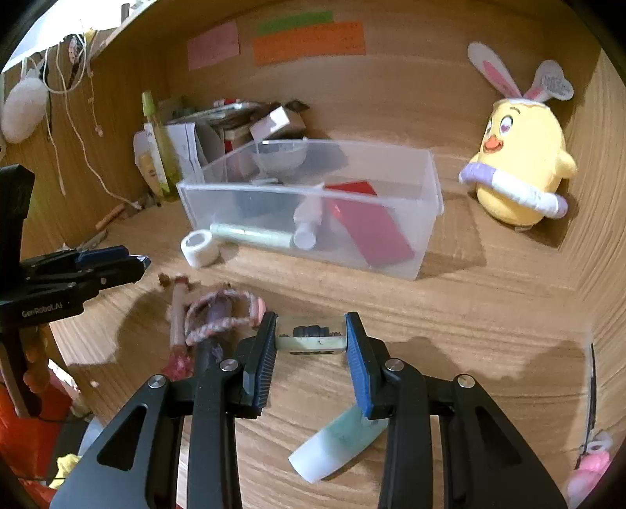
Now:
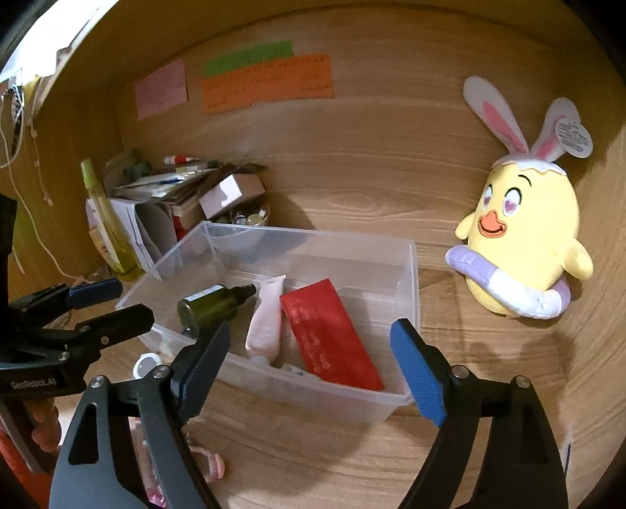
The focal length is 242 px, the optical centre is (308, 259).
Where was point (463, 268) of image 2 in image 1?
[472, 174]
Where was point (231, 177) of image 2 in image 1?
[280, 108]
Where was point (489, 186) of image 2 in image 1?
[490, 120]
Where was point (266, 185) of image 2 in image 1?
[307, 123]
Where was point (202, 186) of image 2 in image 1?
[255, 114]
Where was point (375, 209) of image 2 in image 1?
[399, 144]
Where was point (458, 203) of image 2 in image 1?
[468, 143]
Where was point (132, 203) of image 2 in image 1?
[192, 123]
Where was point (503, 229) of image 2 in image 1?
[501, 145]
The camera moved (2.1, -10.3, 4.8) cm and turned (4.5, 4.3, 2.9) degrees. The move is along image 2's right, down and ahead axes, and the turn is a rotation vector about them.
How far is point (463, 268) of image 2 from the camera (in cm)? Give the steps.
Match in image 1: (472, 174)
Lens distortion: too large to triangulate
Depth by eye ≈ 20.5 cm
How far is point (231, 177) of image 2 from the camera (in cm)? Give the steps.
Match in image 1: (280, 108)
Lens distortion: too large to triangulate
Depth by eye ≈ 29.7 cm
